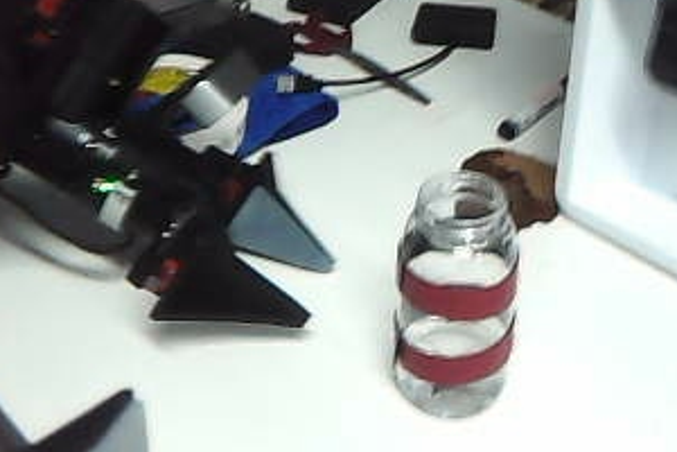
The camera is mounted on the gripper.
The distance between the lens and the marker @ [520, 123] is 0.81 meters.
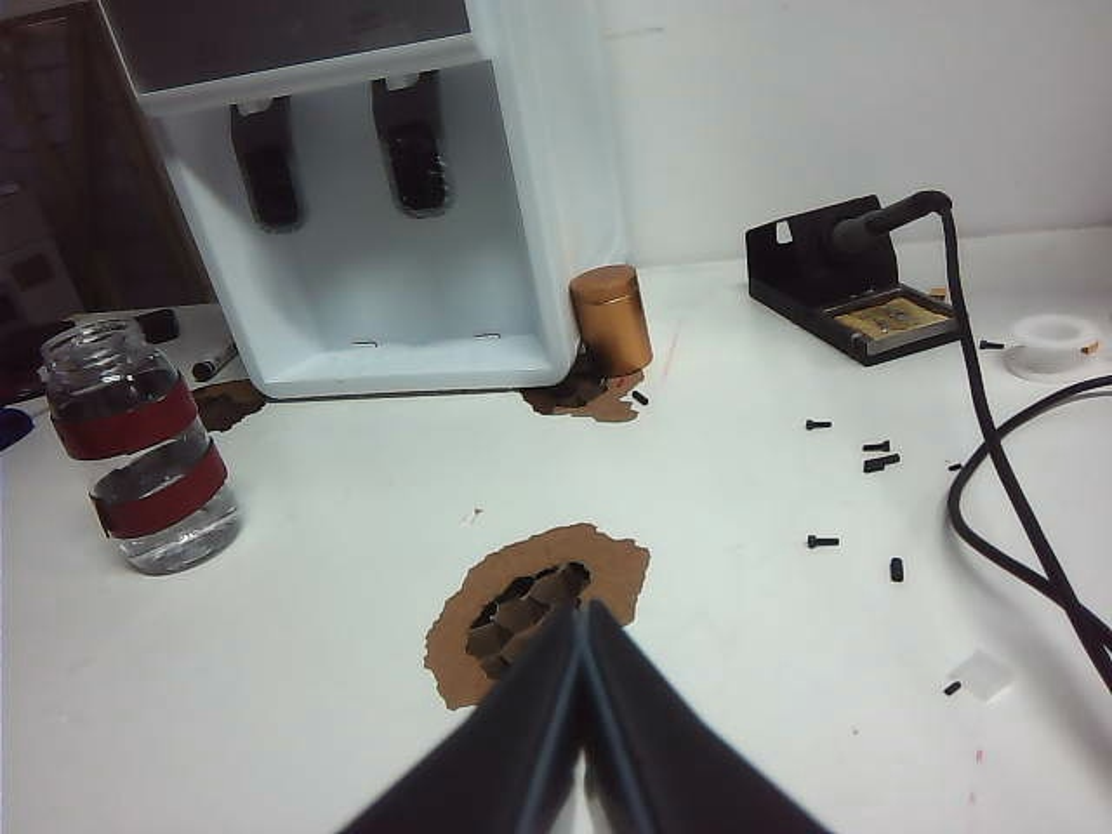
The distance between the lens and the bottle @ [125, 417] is 0.39 meters.
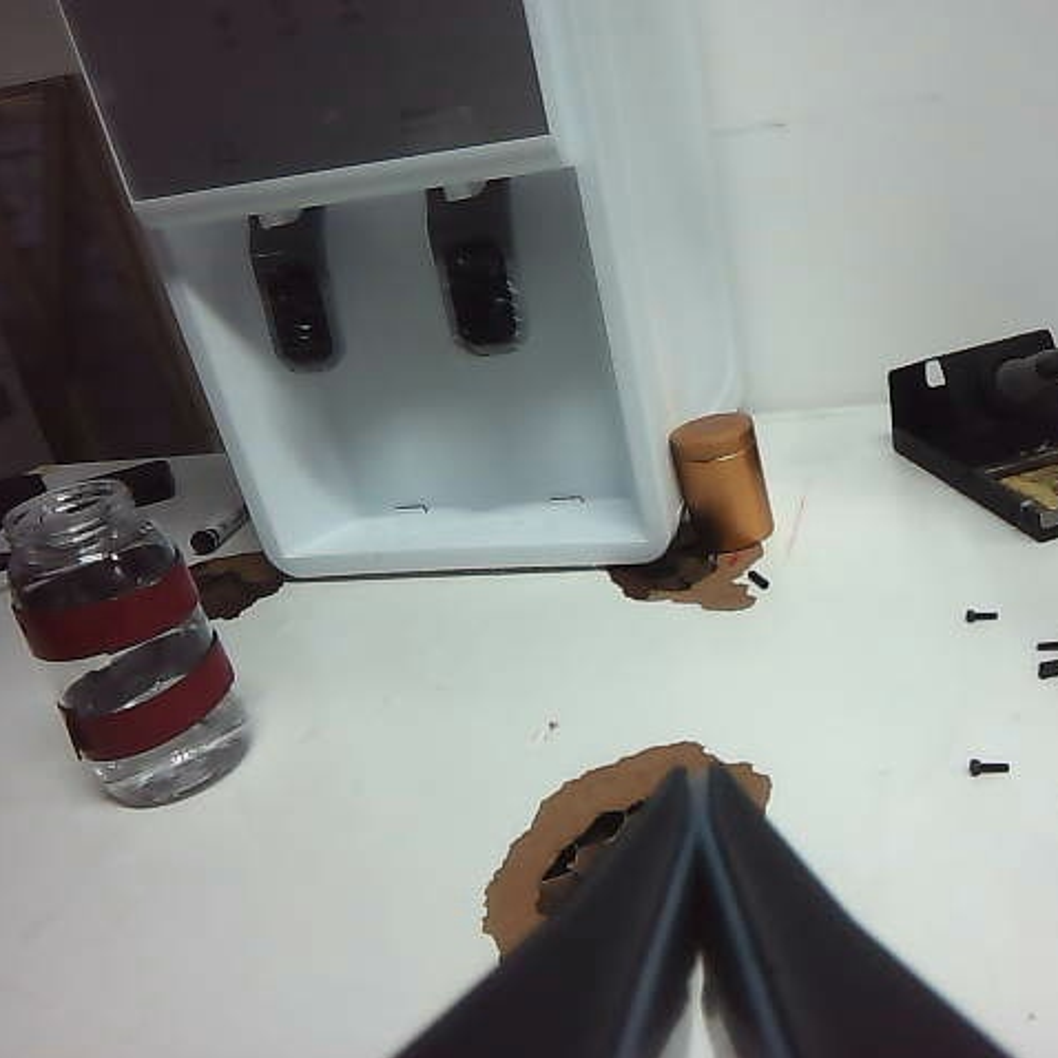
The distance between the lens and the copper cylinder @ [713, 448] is 0.54 meters.
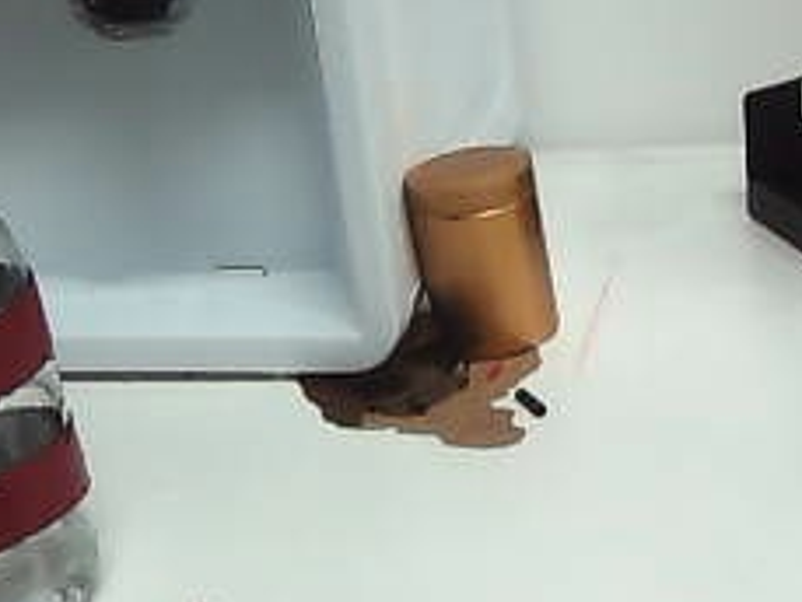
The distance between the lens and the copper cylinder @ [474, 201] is 0.56 meters.
